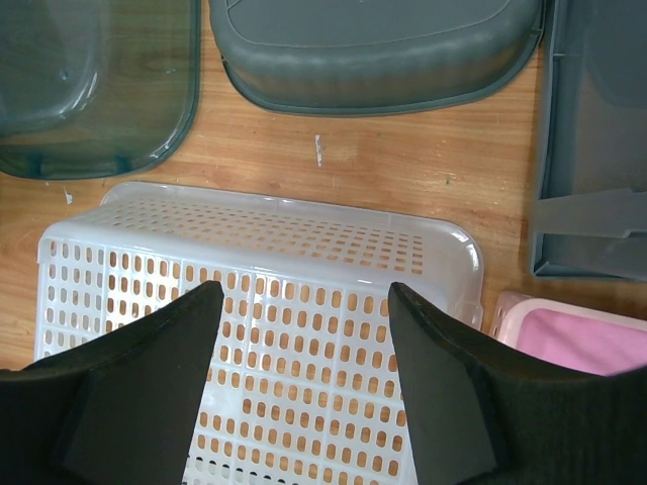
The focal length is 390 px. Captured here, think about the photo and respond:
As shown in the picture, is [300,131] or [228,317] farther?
[300,131]

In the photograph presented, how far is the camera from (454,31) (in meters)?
0.24

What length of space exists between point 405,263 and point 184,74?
0.852ft

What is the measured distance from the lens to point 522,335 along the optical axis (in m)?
0.27

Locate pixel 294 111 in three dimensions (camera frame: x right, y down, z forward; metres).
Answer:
(-0.022, -0.108, 0.330)

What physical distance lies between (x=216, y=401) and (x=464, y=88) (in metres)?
0.28

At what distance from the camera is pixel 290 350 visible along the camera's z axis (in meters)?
0.24

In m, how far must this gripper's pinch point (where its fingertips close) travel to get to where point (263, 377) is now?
0.12

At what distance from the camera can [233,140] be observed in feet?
1.12

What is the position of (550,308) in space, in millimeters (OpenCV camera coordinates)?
(132, 39, 223)

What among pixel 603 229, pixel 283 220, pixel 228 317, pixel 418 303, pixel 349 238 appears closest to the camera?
pixel 418 303

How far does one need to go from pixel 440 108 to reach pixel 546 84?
73 millimetres

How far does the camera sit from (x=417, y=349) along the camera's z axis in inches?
4.24

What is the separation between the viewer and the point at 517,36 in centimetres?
24.9

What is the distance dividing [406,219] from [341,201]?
5.6cm

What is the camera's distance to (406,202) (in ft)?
1.04

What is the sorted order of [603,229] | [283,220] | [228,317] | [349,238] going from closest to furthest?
[603,229], [228,317], [349,238], [283,220]

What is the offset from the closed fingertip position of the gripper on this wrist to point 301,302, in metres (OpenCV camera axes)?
(-0.005, 0.017, 0.084)

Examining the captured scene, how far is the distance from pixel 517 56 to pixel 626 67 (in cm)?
8.6

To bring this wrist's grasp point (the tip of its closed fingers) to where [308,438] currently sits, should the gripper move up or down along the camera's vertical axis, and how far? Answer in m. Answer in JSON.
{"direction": "down", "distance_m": 0.101}

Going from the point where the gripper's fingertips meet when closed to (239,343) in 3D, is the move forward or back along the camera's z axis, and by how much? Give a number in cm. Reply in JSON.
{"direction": "forward", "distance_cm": 9.4}

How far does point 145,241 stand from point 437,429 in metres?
0.22

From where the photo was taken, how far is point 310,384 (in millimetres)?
236

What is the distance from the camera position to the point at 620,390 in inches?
1.56

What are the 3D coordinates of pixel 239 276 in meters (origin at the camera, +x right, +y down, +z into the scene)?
(-0.050, 0.022, 0.240)

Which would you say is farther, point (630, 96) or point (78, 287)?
point (78, 287)

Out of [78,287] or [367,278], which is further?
[78,287]
